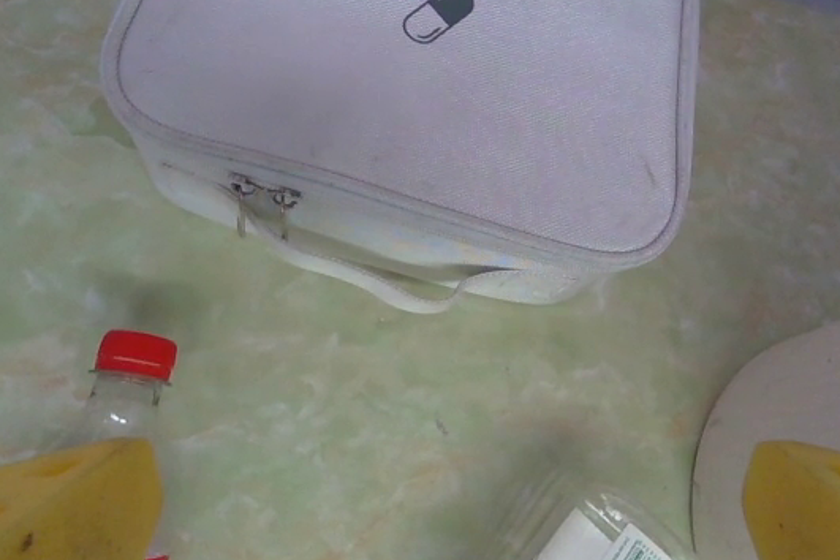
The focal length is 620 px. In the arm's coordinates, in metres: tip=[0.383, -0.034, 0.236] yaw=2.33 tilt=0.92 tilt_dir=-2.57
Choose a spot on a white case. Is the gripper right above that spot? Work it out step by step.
White case: pixel (416, 68)
Where the gripper would land: (345, 471)
Error right in the picture ~ 0.013 m
Error up in the picture ~ 0.162 m
Picture right, in the arm's axes = (cos(yaw), sin(yaw)) = (cos(2.33), sin(2.33)) = (-0.688, 0.725)
Picture up, in the arm's axes = (-sin(yaw), cos(yaw)) = (-0.725, -0.688)
Move = error right * picture right + error up * picture up = 0.013 * (-0.688, 0.725) + 0.162 * (-0.725, -0.688) = (-0.126, -0.102) m
Goal = tip + move = (0.383, -0.034) + (-0.126, -0.102) = (0.257, -0.136) m
Length of the move = sqrt((-0.126)**2 + (-0.102)**2) = 0.162 m
Lined up (within 0.02 m)? 0.162 >= 0.02, so no
